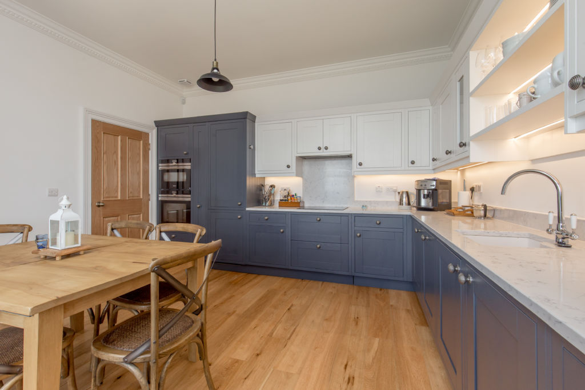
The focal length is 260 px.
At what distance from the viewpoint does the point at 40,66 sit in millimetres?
2797

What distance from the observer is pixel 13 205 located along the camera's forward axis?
2.60 m

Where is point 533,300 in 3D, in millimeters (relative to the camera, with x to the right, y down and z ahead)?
(590, 259, 646)

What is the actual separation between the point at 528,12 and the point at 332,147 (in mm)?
2238

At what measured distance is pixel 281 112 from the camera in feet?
13.6

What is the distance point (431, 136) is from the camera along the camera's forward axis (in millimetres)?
3170

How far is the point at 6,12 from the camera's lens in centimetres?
253

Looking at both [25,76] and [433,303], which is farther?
[25,76]

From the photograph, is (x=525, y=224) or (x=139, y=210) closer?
(x=525, y=224)

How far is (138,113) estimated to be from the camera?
390 cm

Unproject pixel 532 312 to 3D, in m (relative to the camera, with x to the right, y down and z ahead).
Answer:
(0.61, 0.30, 0.67)

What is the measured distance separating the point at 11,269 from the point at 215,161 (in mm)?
2711

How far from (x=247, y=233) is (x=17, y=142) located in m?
2.56

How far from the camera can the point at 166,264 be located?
1130 millimetres

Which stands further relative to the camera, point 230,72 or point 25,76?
point 230,72

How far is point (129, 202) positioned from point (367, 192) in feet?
11.1

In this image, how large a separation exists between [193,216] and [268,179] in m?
1.26

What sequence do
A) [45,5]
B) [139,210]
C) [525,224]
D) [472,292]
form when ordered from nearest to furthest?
[472,292] < [525,224] < [45,5] < [139,210]

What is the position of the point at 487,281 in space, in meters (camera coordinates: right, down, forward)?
(0.70, 0.31, 0.95)

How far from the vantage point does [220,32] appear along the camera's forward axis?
3072mm

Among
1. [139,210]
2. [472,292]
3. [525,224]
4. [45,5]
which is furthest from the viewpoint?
[139,210]

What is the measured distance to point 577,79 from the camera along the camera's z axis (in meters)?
0.80

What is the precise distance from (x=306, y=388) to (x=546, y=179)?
1.95 m
